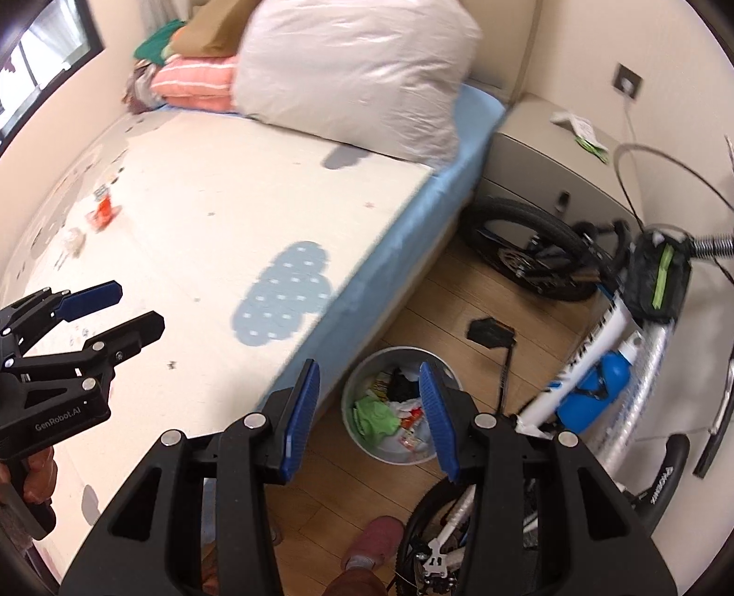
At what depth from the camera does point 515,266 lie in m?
0.713

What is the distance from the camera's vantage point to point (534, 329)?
31.76 inches

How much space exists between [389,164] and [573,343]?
31.70 inches

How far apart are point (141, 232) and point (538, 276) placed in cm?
88.9

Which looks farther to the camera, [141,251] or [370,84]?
[141,251]

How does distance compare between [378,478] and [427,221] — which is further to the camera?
[378,478]

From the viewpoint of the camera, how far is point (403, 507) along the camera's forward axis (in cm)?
62.2

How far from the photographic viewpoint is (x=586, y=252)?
439 mm

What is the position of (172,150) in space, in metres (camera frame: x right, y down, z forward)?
(-0.513, -0.388, 0.555)

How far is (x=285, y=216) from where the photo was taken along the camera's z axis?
41.0 cm

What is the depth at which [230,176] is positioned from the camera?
471 millimetres

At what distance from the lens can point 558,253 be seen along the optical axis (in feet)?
1.792

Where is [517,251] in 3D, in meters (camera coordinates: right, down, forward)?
(0.388, -0.119, 0.662)

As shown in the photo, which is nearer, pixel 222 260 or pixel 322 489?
pixel 222 260

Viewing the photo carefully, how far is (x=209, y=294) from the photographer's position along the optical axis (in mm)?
360

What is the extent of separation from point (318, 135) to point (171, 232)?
33.2cm

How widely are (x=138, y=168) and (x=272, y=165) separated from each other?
47.8 centimetres

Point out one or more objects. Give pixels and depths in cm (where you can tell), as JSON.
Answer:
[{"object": "pink slipper", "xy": [377, 541], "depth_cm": 56.1}, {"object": "round grey metal waste bin", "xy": [393, 455]}, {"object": "white-and-blue bicycle", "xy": [617, 350]}]
